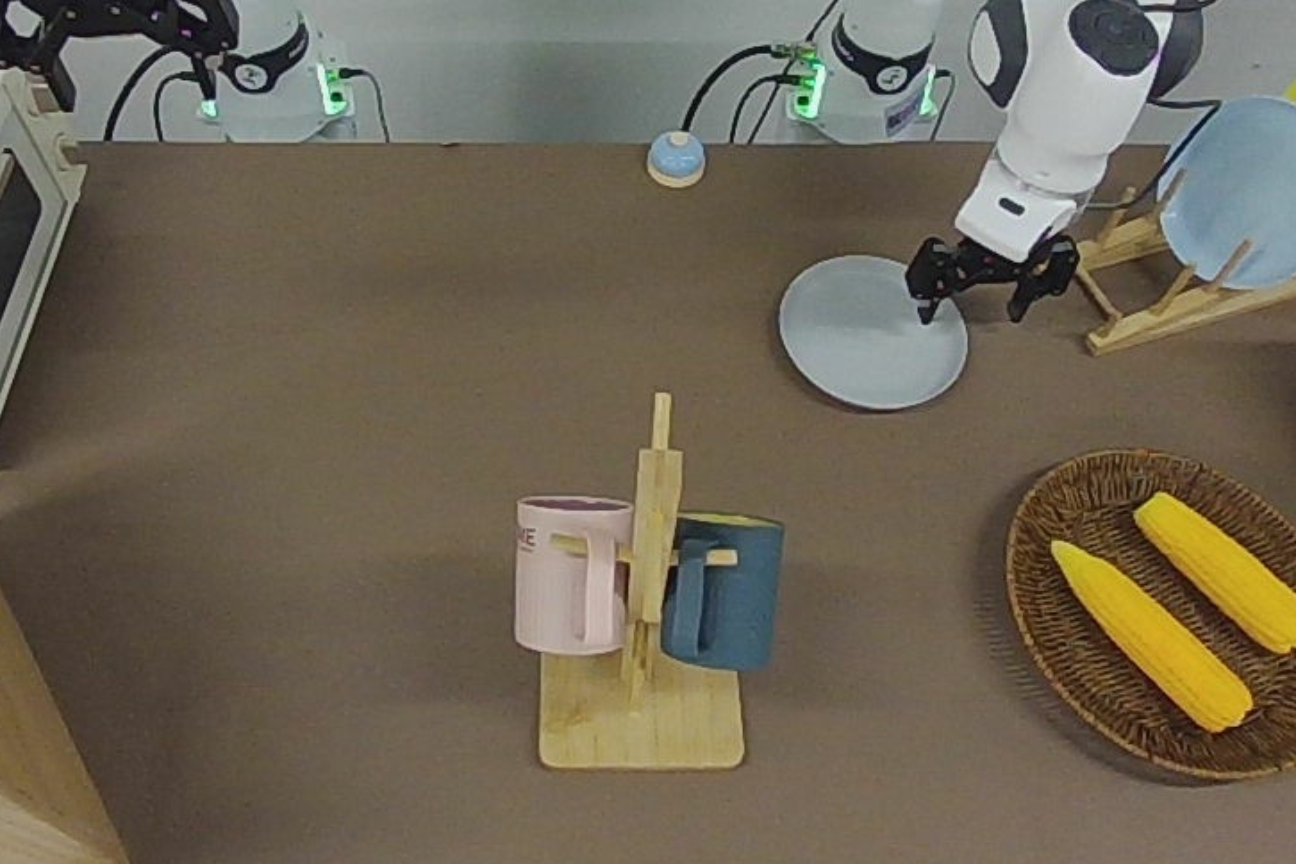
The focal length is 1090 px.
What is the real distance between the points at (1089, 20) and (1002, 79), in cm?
8.9
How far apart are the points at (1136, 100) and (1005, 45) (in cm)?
11.1
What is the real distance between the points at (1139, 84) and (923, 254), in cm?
25.2
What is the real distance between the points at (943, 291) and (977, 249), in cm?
6.4
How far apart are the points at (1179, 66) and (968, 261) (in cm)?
22.9
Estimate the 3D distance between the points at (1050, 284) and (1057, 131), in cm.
24.0
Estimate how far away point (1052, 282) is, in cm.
103.9
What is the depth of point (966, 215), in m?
0.91
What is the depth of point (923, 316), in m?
1.07
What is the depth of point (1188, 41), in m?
0.89
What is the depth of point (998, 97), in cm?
90.2
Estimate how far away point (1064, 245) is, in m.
1.01
